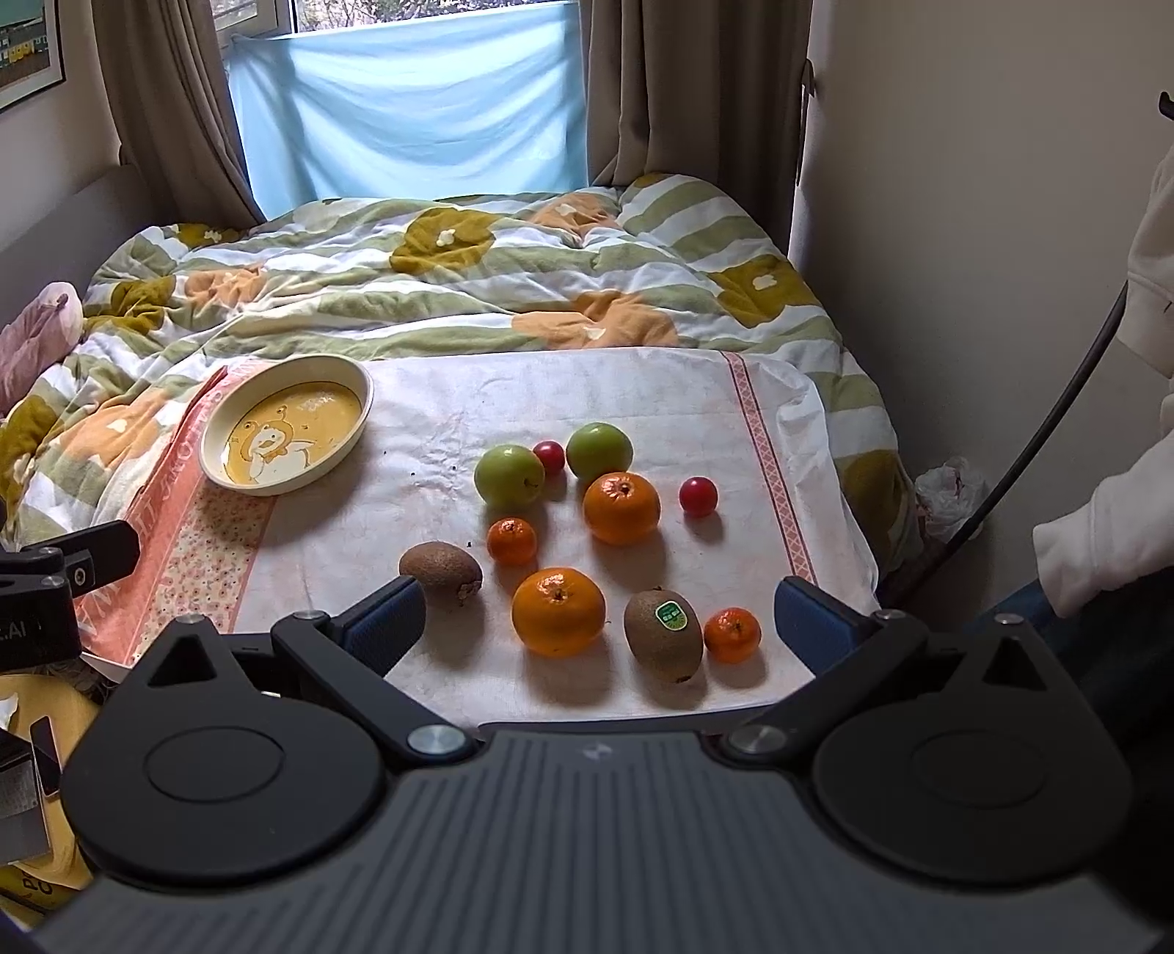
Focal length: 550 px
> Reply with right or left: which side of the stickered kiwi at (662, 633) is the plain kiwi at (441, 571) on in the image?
left
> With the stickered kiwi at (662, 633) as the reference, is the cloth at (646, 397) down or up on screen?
up
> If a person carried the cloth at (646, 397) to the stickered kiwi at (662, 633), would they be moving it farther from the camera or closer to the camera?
closer
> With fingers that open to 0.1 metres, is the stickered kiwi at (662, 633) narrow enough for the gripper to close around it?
yes
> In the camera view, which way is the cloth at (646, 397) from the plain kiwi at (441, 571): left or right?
right
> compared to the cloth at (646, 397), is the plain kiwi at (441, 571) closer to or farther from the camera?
closer
